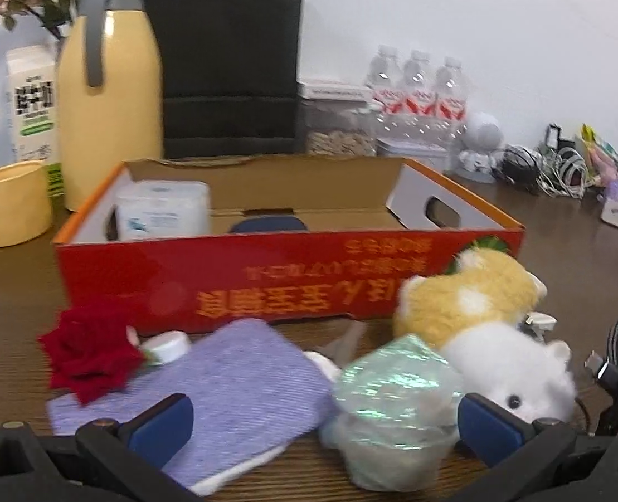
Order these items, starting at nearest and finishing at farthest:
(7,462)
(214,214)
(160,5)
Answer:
1. (7,462)
2. (214,214)
3. (160,5)

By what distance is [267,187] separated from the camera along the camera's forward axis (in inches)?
18.16

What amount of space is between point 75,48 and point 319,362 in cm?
43.9

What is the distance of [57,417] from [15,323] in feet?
0.44

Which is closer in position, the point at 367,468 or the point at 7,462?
the point at 7,462

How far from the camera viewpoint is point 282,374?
0.687 ft

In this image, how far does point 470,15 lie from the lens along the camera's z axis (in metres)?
0.66

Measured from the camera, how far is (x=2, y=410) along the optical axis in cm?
18.2

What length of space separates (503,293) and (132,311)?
0.22m

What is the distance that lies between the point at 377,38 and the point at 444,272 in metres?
0.56

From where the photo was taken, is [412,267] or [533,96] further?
[533,96]

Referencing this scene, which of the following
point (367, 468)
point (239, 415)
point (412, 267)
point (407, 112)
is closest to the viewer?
point (367, 468)

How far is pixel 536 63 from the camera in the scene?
0.71 meters

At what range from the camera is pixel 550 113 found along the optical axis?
2.512 ft

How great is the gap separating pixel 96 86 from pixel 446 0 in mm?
615

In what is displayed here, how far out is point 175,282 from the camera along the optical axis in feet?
0.79

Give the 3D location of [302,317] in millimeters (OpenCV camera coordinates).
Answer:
(-5, 45, 284)

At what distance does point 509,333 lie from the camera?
194mm

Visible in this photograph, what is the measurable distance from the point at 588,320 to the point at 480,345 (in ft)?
0.65

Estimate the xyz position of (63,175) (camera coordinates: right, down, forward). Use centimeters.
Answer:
(-31.1, -10.3, 45.6)

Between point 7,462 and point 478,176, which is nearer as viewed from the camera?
point 7,462

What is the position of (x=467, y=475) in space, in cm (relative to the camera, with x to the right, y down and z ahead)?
(7.7, 10.8, 17.0)

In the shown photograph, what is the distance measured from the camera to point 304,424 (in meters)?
0.18
